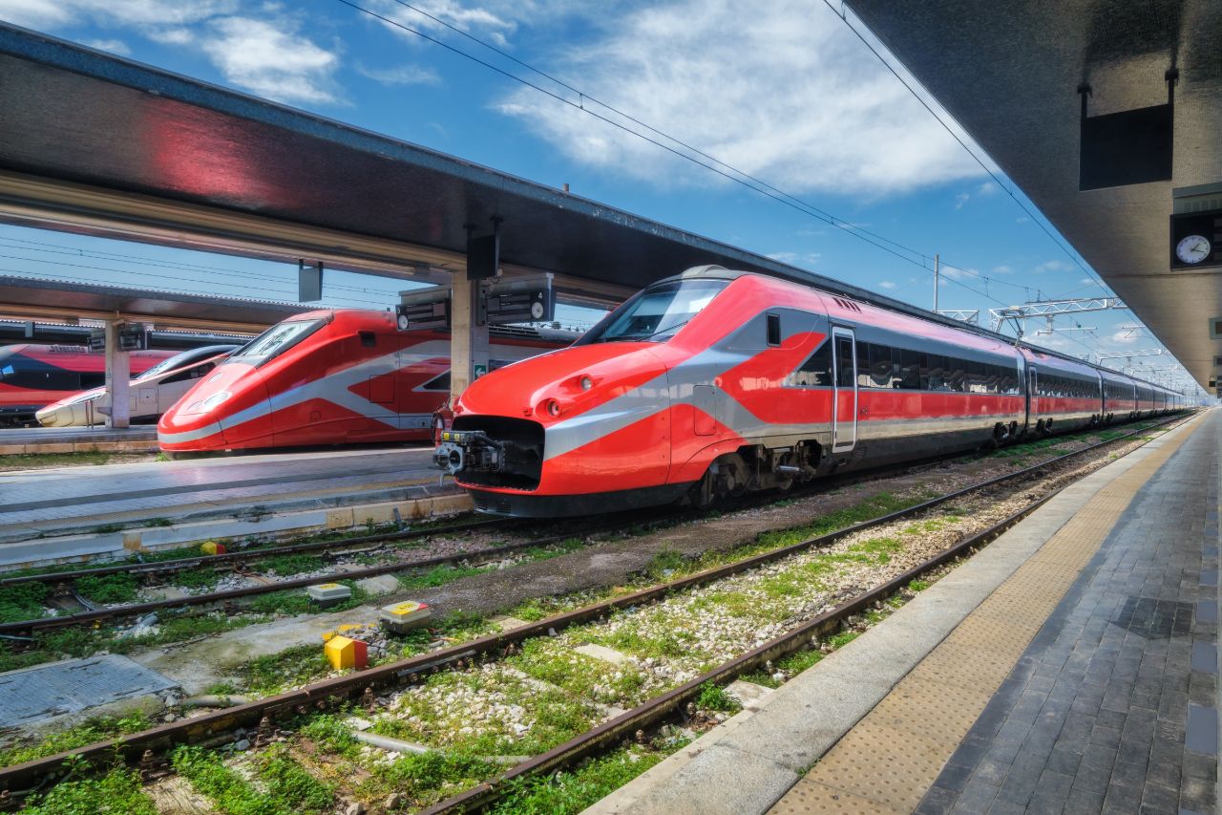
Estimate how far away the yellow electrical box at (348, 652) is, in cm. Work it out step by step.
Opposite edges: (324, 652), (367, 652)
Real size ~ 25.5 cm
Size in pixels = 367 - 324 = 43 px
Focal length ~ 690 px
Depth = focal length * real size / size in pixels = 690 * 25.5 / 43 = 409.2 cm
